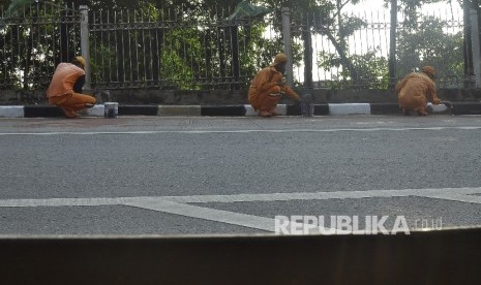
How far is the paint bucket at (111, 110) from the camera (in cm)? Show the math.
Edge pixels: (111, 102), (111, 118)
Physical span ≈ 22.3 cm
Span in the image = 118 − 102 = 16 px
Focal length ≈ 980 px
Depth = focal length × physical span / span in the image = 980 × 22.3 / 16 = 1365.9 cm
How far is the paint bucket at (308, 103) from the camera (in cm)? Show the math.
Edge pixels: (307, 93), (307, 116)
Physical span ≈ 34.6 cm
Span in the image = 116 − 93 = 23 px
Depth = focal length × physical span / span in the image = 980 × 34.6 / 23 = 1474.3 cm
